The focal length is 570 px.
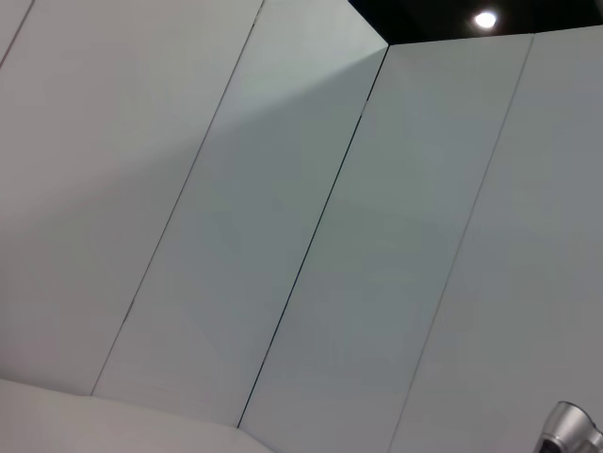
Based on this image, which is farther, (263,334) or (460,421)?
(263,334)

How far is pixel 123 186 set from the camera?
1.099 m

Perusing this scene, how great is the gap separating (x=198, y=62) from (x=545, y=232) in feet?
2.468

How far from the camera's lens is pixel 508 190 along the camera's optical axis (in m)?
1.158

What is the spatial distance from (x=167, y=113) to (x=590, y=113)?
32.25 inches

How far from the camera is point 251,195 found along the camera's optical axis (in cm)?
130.0

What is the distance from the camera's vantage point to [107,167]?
1.075m

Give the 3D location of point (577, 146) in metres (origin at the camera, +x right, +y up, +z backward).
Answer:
(0.535, 0.160, -1.102)

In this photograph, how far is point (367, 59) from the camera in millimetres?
1507

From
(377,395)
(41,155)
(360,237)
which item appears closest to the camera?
(41,155)

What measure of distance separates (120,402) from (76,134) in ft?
1.722

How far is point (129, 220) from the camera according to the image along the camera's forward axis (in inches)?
43.86

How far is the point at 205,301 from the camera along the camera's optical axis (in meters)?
1.249

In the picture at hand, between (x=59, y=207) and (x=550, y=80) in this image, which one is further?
(x=550, y=80)

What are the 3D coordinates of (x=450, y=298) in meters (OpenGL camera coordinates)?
(0.308, -0.135, -1.142)

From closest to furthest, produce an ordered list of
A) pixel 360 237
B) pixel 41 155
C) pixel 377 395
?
pixel 41 155
pixel 377 395
pixel 360 237

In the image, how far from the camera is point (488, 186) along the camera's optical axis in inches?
46.84

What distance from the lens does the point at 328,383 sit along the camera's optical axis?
4.080 ft

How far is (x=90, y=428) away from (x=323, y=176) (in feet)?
2.622

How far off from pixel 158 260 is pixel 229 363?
30.9 cm

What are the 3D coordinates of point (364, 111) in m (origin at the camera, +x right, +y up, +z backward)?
(0.180, 0.312, -1.507)

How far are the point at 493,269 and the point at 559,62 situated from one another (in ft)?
1.515

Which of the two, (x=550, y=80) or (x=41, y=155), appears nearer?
(x=41, y=155)
